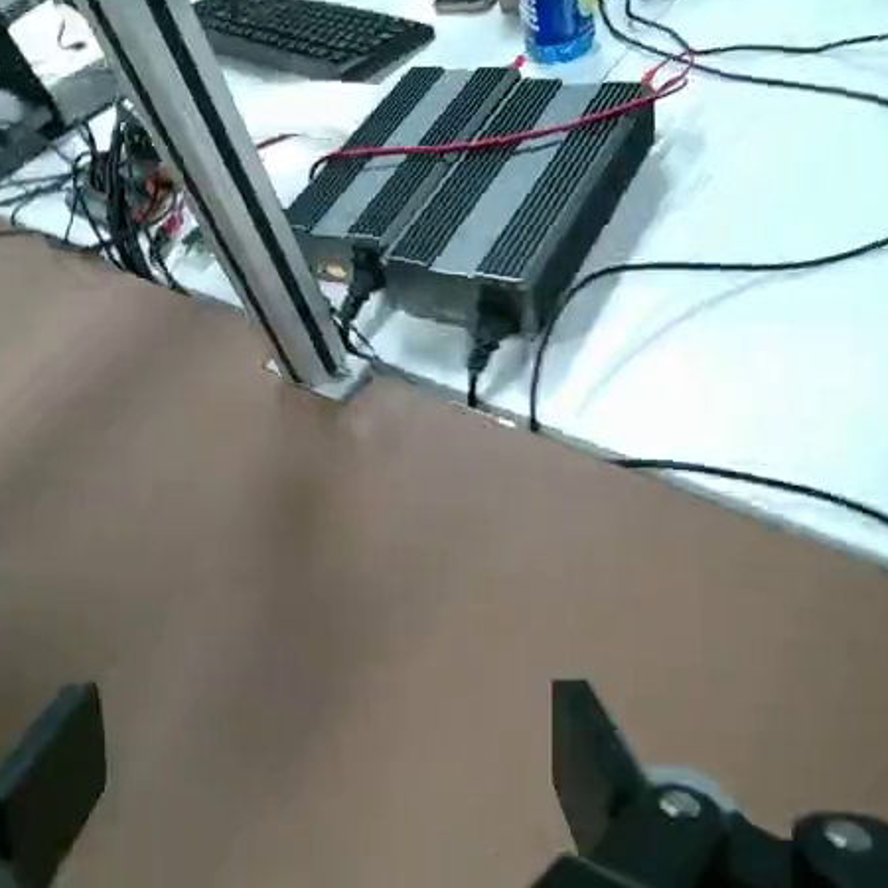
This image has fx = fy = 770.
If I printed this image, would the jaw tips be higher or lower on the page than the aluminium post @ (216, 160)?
In the image, the jaw tips appear lower than the aluminium post @ (216, 160).

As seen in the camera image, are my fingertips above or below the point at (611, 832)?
The fingertips appear above the point at (611, 832) in the camera image.

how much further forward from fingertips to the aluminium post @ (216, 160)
That'd be 27.1 cm.

